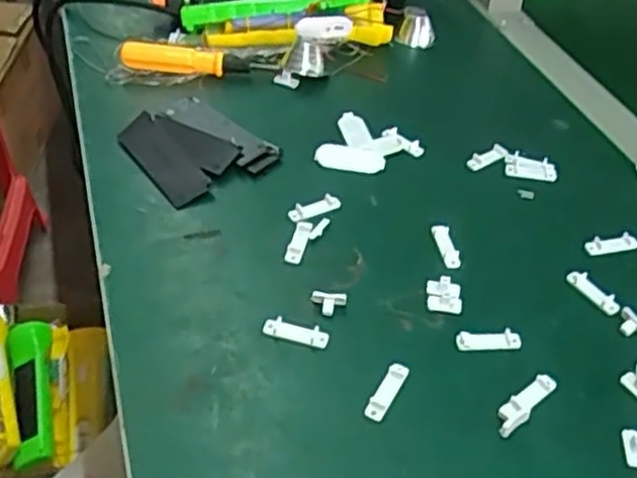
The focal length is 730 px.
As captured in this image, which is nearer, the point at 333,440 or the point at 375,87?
the point at 333,440

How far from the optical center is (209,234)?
487 mm

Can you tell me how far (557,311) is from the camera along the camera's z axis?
1.463ft

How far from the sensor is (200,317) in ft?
1.42

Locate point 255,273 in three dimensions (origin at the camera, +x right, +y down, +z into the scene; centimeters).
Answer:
(-3.9, 2.1, 46.2)

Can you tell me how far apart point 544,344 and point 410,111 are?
0.817 ft

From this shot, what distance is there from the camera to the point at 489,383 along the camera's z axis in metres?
0.40

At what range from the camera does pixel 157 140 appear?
0.55 m

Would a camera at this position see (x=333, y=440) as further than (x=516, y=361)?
No

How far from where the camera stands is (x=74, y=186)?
1.81 metres

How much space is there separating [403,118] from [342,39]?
0.377 ft

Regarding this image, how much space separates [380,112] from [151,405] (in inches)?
12.34

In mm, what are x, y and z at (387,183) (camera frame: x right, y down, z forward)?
(51, -41, 535)

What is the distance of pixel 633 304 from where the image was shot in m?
0.45

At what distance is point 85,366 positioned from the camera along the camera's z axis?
900mm

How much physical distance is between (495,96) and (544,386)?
304 millimetres

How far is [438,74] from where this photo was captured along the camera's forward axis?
25.74 inches

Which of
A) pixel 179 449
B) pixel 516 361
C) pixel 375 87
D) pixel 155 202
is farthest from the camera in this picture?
pixel 375 87

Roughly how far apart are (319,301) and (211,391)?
8.2cm

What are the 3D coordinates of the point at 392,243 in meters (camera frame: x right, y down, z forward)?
(0.050, 0.003, 0.486)

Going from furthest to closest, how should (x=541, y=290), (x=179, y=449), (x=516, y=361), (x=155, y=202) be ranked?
(x=155, y=202) → (x=541, y=290) → (x=516, y=361) → (x=179, y=449)

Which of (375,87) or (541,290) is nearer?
(541,290)

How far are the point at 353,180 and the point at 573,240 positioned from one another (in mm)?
161
